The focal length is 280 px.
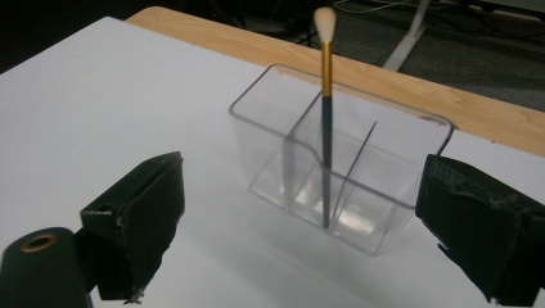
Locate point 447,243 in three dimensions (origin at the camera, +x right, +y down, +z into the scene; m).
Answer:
(0.051, 0.026, 0.080)

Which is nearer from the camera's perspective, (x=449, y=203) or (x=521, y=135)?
(x=449, y=203)

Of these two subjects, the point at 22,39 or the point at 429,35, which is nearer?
the point at 22,39

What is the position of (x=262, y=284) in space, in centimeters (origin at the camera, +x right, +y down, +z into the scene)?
(-0.7, 9.9, 21.1)

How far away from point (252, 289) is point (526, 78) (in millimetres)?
1622

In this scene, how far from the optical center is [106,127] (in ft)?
1.046

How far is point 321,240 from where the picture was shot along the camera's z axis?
0.230 metres

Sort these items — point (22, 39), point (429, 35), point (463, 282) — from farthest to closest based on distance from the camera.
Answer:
point (429, 35)
point (22, 39)
point (463, 282)

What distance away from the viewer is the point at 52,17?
92.4cm

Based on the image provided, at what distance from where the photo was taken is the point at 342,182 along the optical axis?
16.7cm

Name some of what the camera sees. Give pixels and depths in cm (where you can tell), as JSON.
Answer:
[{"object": "clear plastic divided holder", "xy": [386, 193]}, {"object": "slim gold-and-black makeup brush", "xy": [327, 121], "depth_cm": 19.7}]

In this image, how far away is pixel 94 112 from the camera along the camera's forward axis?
0.335 metres

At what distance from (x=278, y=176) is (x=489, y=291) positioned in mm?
149

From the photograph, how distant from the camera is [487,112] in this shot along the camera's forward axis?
1.097 feet

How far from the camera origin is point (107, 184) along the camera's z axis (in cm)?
27.2

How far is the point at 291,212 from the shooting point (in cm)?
24.2

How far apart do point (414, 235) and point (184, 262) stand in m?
0.188

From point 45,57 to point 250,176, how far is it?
0.394m
